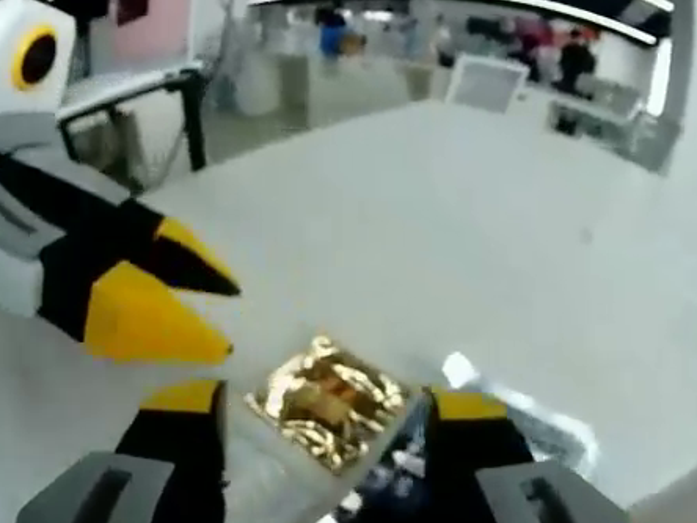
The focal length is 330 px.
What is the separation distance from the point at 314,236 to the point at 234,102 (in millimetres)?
3236

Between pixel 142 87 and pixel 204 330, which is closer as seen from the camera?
pixel 204 330

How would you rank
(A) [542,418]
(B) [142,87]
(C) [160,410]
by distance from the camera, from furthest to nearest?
(B) [142,87]
(A) [542,418]
(C) [160,410]

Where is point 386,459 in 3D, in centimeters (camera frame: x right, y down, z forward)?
(1.9, 9.2, 13.5)

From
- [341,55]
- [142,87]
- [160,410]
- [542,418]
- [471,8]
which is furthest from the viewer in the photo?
[471,8]

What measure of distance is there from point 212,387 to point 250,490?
0.063 m

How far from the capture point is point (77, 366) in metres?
0.152

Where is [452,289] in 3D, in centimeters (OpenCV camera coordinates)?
(7.6, 2.1, 23.5)

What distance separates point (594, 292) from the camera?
232 millimetres

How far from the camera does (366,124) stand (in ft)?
1.925

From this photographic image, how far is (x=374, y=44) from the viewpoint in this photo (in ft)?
8.240

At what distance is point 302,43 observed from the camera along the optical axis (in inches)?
94.52

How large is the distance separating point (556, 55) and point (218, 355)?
387.4cm

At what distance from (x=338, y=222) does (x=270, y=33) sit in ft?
10.141

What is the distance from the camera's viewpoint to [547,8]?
7.303ft

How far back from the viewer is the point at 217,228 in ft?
0.939

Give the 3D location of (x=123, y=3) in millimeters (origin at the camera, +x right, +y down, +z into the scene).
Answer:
(-405, -460, 361)

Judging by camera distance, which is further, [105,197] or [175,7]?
[175,7]

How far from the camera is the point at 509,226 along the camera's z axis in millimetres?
310

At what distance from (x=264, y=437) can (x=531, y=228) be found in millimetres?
308

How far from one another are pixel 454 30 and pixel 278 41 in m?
1.890

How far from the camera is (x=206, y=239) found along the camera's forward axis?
272 millimetres

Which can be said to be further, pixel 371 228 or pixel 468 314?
pixel 371 228
